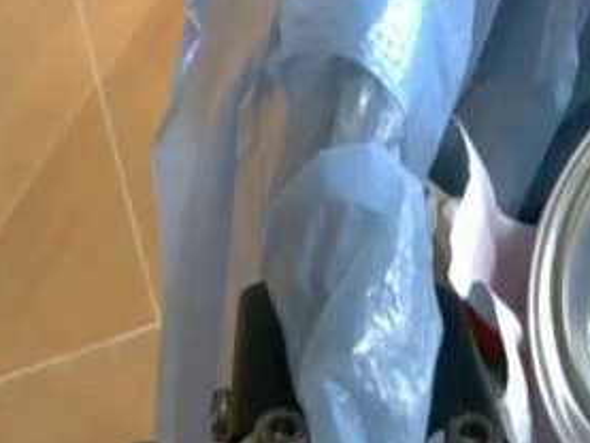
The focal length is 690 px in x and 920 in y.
- Please estimate how far the point at (71, 13) lies from the point at (45, 126). (Unit: inches) Round it. Digits only.
= 4
- Is the point at (135, 316) more distant from the camera than 40 inches?
= no
- What is the range offset of the point at (71, 13) behind the point at (77, 358)? (Unit: inches) Round it. Digits only.
= 6
- Roughly how far is the point at (41, 231) from the point at (135, 316) in the actual scene? (Unit: inches) Round it. Digits only.
= 4
